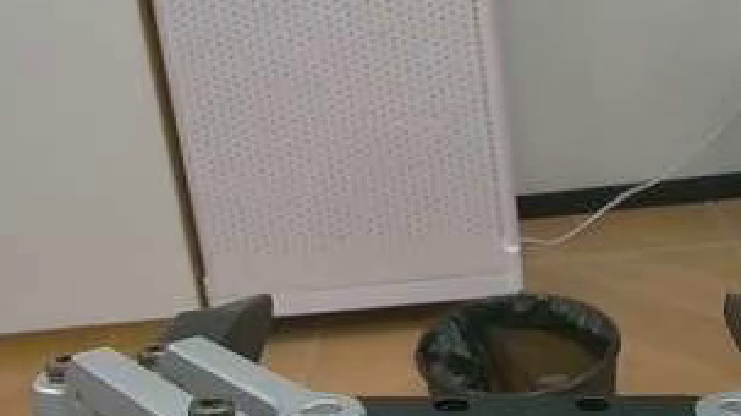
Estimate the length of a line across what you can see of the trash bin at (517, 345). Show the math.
Real span: about 22.9 cm
Edges: (416, 347), (619, 344)
Apparent span = sqrt((619 - 416)^2 + (347 - 344)^2) = 203 px
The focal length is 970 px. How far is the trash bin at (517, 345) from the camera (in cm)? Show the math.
Distance = focal length * real span / apparent span = 970 * 22.9 / 203 = 109.4 cm
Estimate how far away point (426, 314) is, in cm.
173.0
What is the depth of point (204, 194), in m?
1.66
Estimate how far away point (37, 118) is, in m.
1.63
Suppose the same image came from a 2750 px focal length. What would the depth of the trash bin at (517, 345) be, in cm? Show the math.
Distance = focal length * real span / apparent span = 2750 * 22.9 / 203 = 310.2 cm
